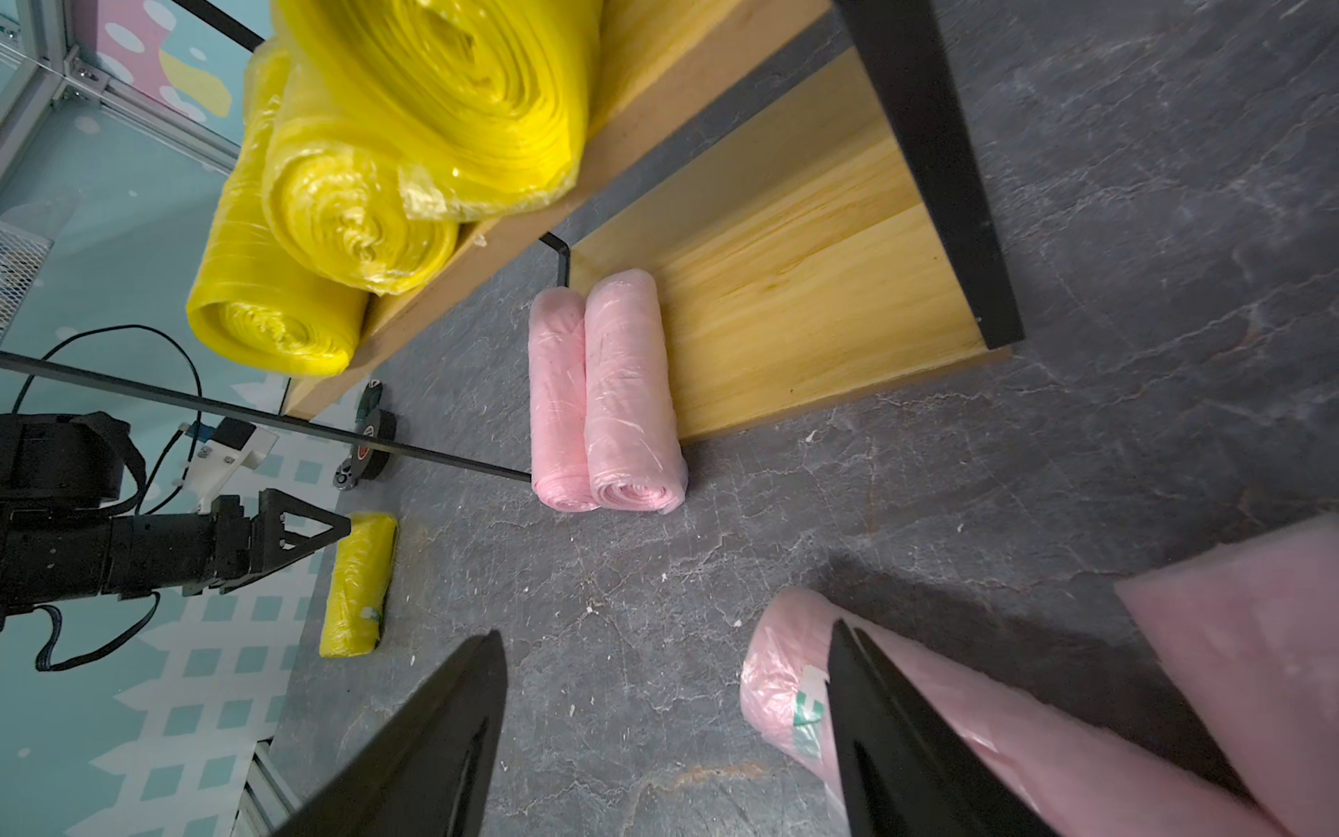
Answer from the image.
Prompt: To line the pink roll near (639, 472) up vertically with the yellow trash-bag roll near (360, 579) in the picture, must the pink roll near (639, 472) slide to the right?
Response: no

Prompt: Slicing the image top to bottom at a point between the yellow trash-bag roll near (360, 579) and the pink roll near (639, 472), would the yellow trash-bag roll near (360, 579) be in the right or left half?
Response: left

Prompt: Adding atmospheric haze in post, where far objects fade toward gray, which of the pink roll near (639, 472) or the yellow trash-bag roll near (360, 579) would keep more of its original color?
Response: the pink roll

